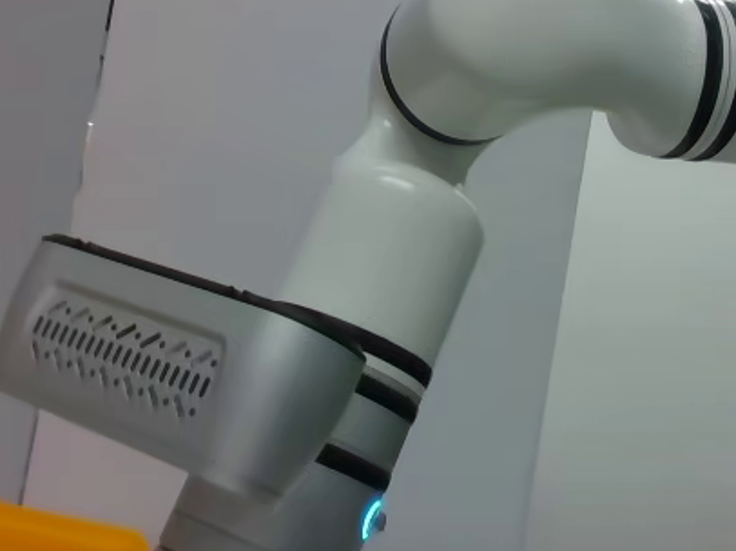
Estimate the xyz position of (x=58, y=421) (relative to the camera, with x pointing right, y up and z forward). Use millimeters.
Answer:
(-243, -115, 894)

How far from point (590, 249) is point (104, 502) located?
1974 millimetres

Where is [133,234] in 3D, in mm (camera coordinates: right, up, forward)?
(-187, 33, 901)

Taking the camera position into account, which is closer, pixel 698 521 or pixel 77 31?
pixel 77 31

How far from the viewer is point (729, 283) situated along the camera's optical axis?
8.843 feet

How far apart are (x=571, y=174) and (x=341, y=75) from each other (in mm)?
206

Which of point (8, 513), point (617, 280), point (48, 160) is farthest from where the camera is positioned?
point (617, 280)

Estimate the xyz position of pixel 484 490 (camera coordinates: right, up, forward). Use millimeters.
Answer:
(94, -174, 887)

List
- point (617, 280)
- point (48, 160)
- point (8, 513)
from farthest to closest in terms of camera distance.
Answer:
point (617, 280) > point (48, 160) > point (8, 513)

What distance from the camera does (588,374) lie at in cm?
271.6

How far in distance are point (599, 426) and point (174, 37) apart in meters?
2.031

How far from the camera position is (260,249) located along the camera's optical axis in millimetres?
899

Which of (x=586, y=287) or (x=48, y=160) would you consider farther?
(x=586, y=287)

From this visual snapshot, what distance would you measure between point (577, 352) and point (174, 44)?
6.436 ft

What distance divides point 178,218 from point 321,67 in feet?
0.554

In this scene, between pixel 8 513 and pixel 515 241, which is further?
pixel 515 241

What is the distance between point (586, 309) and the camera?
2704 mm

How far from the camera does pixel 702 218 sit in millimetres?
2684

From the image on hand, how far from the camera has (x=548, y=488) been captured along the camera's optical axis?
272.2 centimetres

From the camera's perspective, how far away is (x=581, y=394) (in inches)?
107.01

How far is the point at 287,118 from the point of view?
90.6cm

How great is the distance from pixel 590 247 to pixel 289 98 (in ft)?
6.209

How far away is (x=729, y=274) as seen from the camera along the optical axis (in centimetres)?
269.4
